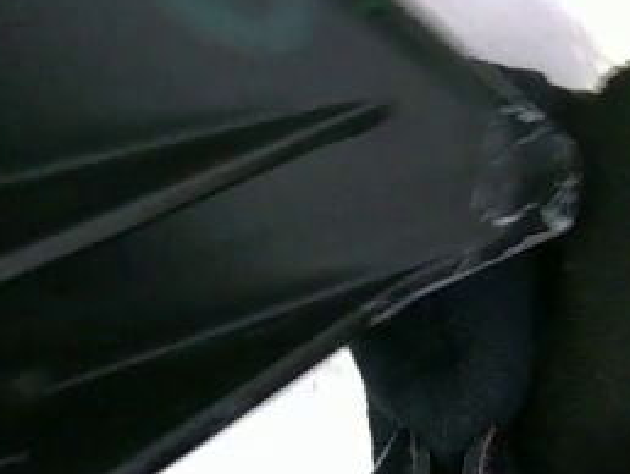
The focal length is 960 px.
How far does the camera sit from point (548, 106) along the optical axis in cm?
15.0

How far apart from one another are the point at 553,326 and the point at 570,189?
25 millimetres

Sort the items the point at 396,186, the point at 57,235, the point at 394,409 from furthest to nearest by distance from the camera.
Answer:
1. the point at 394,409
2. the point at 396,186
3. the point at 57,235

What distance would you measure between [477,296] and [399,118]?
42 mm

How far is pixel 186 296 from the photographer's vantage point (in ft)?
0.34

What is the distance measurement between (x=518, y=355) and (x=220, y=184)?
0.06 m

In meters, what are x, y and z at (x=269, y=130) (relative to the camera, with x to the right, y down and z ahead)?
(-0.004, -0.011, 0.103)

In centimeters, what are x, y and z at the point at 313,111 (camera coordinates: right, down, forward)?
(0.0, -1.3, 10.5)

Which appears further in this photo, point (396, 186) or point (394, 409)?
point (394, 409)

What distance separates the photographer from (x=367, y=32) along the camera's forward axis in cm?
10.5

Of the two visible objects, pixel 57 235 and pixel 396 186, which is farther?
pixel 396 186

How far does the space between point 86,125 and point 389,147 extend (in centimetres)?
3.4

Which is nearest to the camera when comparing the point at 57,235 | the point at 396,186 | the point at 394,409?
the point at 57,235

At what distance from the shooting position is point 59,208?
0.09 metres

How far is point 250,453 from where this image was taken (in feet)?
0.59

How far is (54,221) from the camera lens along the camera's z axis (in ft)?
0.30

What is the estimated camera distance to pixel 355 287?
11.4 cm

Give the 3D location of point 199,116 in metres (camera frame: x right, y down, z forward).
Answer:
(-0.011, -0.012, 0.099)

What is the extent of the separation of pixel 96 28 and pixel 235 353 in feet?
0.12

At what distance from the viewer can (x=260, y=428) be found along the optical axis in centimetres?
17.8

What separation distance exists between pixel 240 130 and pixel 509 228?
0.04m

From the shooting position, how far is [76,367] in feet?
0.31

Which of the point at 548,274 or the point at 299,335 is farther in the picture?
the point at 548,274
